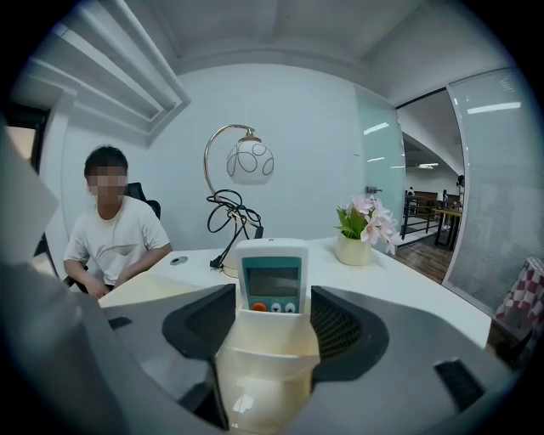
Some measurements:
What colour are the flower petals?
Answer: The petals are pink.
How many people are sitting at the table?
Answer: Just one
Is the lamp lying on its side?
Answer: No, the lamp is standing upright.
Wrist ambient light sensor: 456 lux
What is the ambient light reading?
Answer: 456 lux
How far from the camera would you say the white remote control at [272, 276] is in mm? A rough figure will do.
Answer: About 86 millimeters.
